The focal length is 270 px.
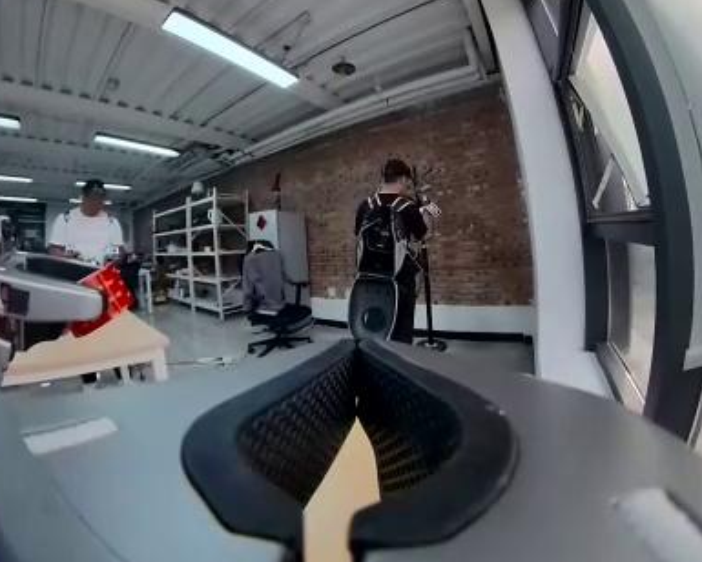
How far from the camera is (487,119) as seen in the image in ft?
7.321

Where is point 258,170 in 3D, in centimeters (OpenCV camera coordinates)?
(-155.3, -175.0, 411.2)

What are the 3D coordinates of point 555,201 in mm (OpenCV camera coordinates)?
(1096, -366, 1220)

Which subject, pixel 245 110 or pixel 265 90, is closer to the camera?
pixel 265 90

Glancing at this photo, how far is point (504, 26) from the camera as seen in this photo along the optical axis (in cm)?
107.7

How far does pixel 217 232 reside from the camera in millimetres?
4070

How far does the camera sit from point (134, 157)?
13.319 feet

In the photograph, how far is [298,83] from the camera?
2.409 metres

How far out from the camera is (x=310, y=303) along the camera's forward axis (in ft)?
12.693

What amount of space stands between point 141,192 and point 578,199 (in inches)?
298.29

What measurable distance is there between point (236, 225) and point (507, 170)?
401.1cm

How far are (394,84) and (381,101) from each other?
24.17 inches

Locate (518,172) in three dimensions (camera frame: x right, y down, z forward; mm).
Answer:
(1608, -953, 2209)

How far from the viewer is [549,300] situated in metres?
1.340

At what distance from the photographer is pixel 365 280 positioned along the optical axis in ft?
5.952

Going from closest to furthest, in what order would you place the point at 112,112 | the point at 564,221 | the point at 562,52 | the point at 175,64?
the point at 562,52 < the point at 564,221 < the point at 175,64 < the point at 112,112

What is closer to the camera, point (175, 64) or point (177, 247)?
point (175, 64)

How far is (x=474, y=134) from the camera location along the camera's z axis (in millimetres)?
2334

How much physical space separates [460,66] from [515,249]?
2059 millimetres

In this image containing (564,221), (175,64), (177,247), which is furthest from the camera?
(177,247)

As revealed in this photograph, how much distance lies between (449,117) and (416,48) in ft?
2.642

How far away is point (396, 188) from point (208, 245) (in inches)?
155.48

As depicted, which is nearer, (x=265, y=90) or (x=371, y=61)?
(x=371, y=61)
